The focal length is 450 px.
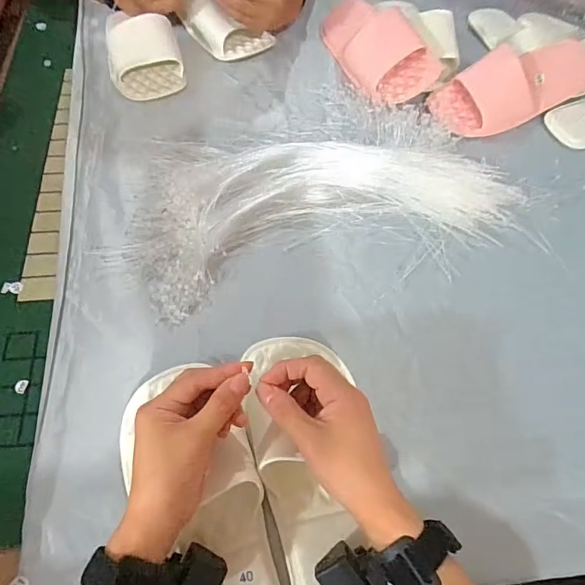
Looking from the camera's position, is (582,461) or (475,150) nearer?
(582,461)

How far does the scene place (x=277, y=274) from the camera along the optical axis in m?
0.50

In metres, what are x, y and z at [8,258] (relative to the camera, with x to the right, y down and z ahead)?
(-0.314, -0.038, 0.489)

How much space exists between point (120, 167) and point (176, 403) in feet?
1.23

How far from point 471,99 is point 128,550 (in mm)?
668

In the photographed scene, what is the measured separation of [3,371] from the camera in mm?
419

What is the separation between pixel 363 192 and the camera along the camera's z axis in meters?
0.56

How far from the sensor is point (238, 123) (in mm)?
624

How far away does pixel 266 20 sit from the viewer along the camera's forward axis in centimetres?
66.4

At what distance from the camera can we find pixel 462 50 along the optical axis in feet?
2.65

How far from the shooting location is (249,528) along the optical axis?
35.4 centimetres

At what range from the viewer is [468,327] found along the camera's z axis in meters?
0.49

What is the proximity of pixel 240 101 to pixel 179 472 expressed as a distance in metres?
0.53

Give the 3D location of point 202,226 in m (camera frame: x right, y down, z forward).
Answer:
(-0.099, -0.071, 0.494)

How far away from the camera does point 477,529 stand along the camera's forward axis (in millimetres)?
377

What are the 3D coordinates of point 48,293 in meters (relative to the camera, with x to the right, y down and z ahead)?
(-0.260, 0.001, 0.472)

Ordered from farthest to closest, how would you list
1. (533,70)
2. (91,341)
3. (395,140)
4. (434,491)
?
(533,70), (395,140), (91,341), (434,491)

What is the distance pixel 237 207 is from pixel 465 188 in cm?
27.5

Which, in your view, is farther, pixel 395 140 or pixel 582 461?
pixel 395 140

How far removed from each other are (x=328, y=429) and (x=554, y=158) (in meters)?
0.54

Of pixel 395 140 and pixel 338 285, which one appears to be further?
pixel 395 140

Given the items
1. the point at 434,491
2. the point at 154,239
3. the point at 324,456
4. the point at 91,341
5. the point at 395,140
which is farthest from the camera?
the point at 395,140

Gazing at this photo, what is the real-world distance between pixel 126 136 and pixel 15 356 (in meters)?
0.32
